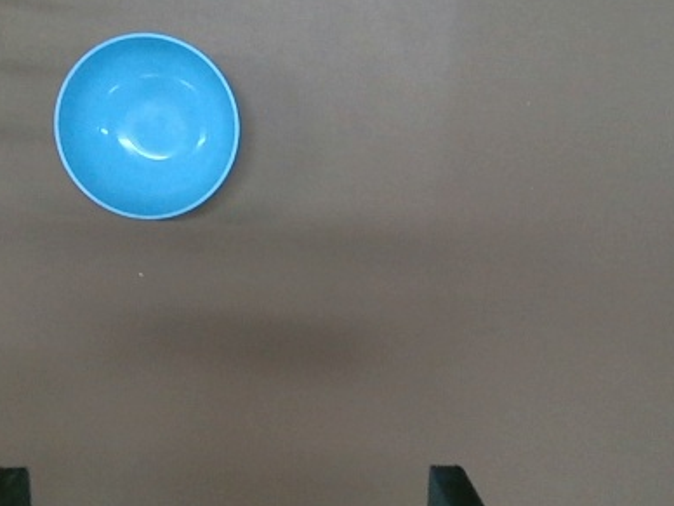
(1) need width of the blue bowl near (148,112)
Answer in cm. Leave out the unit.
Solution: 13.5
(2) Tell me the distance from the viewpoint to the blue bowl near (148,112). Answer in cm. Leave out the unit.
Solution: 52.5
